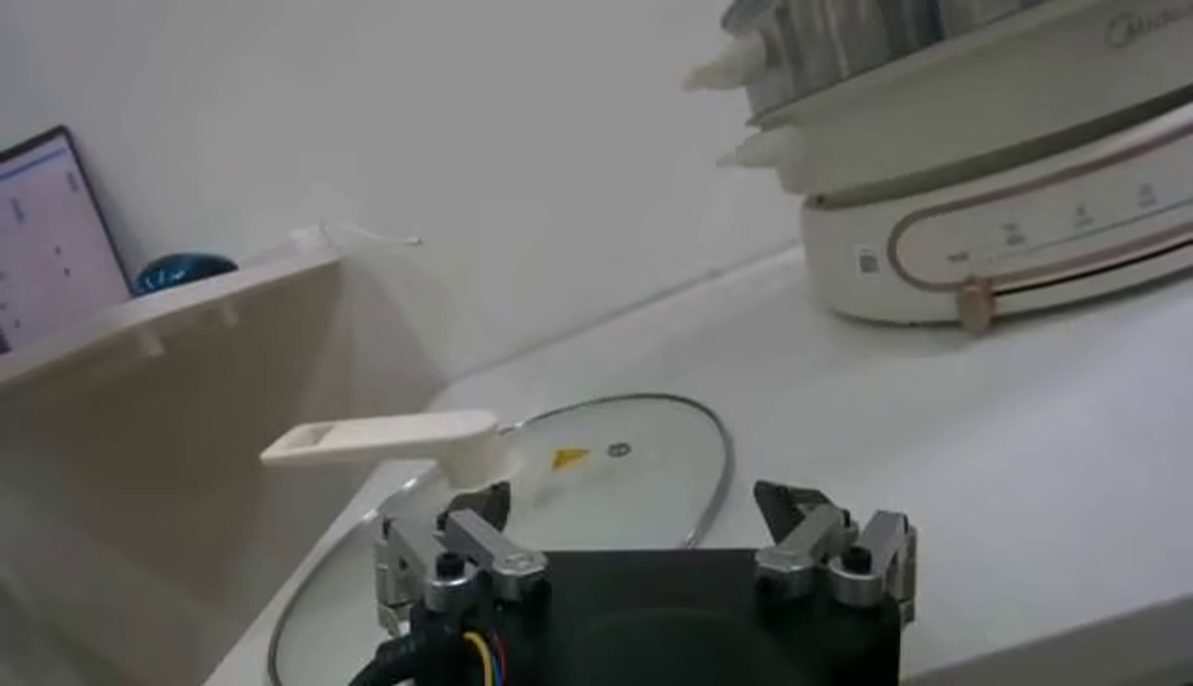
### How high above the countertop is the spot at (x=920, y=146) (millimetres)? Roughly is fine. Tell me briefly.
Its height is 114 mm.

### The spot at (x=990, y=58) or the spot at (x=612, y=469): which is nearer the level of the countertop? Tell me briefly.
The spot at (x=612, y=469) is lower.

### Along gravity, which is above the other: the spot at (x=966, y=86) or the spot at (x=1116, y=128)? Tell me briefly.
The spot at (x=966, y=86) is higher.

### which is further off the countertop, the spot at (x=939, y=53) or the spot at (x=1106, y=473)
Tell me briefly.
It's the spot at (x=939, y=53).

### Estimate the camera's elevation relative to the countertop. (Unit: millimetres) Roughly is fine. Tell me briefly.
The camera is at 167 mm.

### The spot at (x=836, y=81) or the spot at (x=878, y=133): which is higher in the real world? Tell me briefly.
The spot at (x=836, y=81) is higher.

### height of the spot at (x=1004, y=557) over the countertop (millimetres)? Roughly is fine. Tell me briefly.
Its height is 0 mm.

